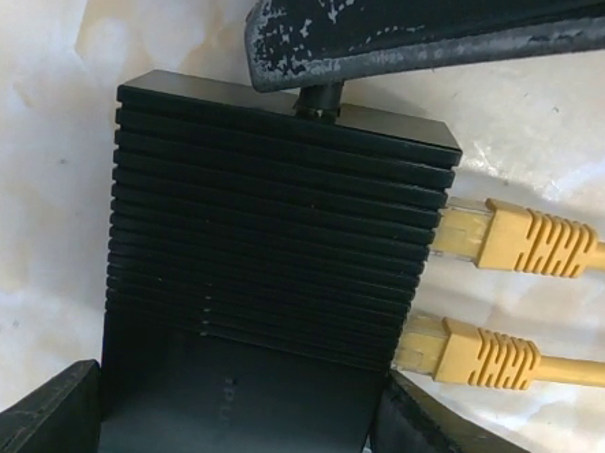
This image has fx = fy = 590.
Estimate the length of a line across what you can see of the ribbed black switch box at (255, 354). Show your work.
True span ~ 6.3 cm
Opposite edges: (106, 326), (386, 379)
Span in the image = sqrt((386 - 106)**2 + (379 - 326)**2) = 285 px
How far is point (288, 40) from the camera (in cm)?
10.6
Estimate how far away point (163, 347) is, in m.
0.13
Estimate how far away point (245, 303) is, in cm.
12.6
